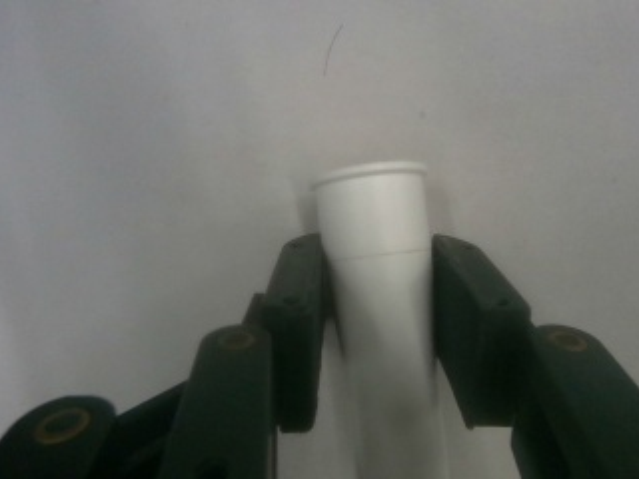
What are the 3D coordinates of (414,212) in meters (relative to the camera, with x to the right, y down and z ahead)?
(0.019, -0.005, 0.084)

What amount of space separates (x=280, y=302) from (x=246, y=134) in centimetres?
5.9

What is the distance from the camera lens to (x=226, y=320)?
4.43 inches

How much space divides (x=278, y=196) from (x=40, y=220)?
0.06 metres

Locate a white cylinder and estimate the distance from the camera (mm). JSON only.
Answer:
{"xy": [372, 210], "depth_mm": 82}

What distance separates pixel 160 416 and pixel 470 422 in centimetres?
5.1

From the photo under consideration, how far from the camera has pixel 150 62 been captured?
11.6 cm

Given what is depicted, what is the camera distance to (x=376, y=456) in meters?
0.08

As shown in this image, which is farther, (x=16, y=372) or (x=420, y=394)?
(x=16, y=372)

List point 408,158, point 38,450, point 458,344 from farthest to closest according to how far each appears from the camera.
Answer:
point 408,158 → point 458,344 → point 38,450

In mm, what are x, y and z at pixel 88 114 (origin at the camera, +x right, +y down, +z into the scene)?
(-61, -33, 116)

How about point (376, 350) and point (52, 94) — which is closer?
point (376, 350)

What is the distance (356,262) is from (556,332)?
36 millimetres

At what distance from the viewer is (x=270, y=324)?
0.229ft

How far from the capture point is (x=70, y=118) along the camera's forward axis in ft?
0.38

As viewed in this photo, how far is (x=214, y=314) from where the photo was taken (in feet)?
0.37

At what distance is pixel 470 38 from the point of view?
0.373 ft

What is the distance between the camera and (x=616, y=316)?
0.11m
